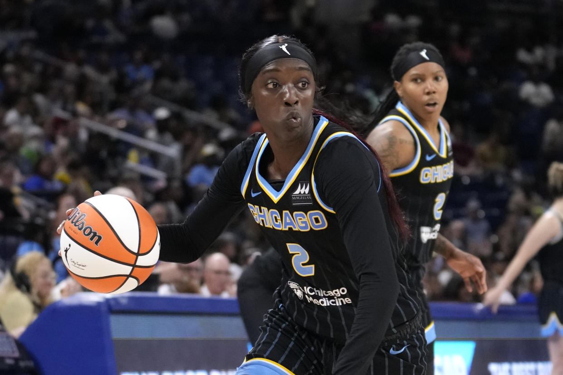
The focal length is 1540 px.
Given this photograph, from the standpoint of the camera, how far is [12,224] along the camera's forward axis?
1440cm

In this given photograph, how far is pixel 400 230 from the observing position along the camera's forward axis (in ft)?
17.6

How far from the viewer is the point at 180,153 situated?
21625 mm

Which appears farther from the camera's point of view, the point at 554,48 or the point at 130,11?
the point at 554,48

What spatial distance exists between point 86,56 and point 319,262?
20.4 meters

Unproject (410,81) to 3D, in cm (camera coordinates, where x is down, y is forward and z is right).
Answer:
(-57, 827, 69)

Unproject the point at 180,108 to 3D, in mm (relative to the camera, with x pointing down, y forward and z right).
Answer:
(-1273, 24656, -1621)

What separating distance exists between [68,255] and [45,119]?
14277 millimetres

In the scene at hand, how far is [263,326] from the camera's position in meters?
5.98

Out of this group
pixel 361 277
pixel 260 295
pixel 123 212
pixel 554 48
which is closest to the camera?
pixel 361 277

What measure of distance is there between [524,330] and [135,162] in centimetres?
953

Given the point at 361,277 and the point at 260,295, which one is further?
the point at 260,295

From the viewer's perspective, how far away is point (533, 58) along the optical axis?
107 ft

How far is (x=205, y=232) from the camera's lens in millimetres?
6172

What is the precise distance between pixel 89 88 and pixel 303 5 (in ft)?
33.2

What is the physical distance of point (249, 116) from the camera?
88.9 feet

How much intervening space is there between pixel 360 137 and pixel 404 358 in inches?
31.2

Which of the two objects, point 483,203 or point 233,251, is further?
point 483,203

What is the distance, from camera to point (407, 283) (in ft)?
18.9

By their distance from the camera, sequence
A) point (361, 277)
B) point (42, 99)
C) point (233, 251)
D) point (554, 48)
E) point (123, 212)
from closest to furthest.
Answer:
point (361, 277), point (123, 212), point (233, 251), point (42, 99), point (554, 48)

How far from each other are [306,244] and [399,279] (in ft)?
1.61

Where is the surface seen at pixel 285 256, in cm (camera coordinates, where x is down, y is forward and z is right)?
(25, 564, 2)

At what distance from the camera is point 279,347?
5.60 m
